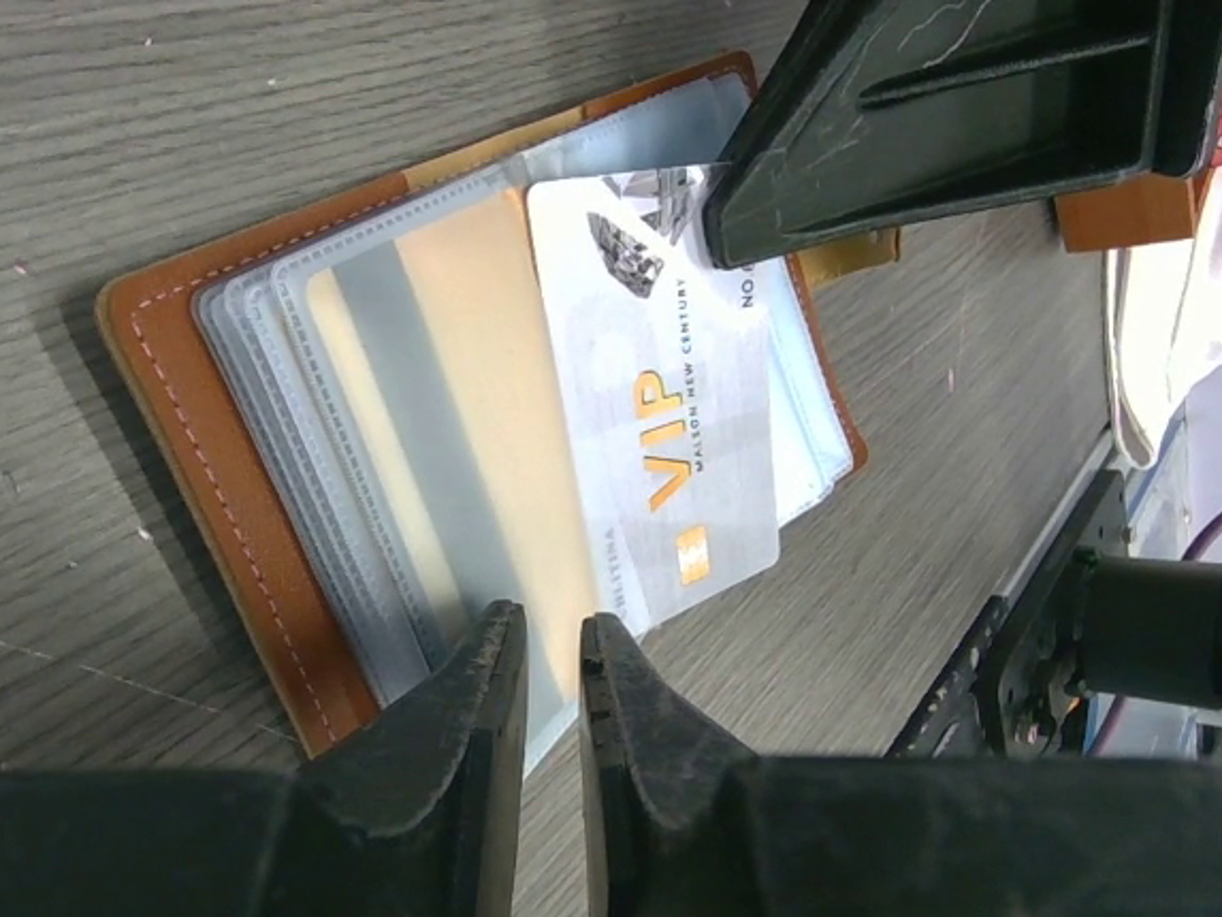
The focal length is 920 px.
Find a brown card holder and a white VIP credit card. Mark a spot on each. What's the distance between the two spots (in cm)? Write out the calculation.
Brown card holder: at (146, 320), depth ≈ 11.3 cm
White VIP credit card: at (660, 331), depth ≈ 17.3 cm
Difference in the image plane ≈ 7.0 cm
Depth difference = 17.3 − 11.3 = 6.0 cm
Distance = √(difference in the image plane² + depth difference²) = √(7.0² + 6.0²) = 9.2 cm
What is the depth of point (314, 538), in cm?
12.6
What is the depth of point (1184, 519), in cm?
64.8
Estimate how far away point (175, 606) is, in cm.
12.7
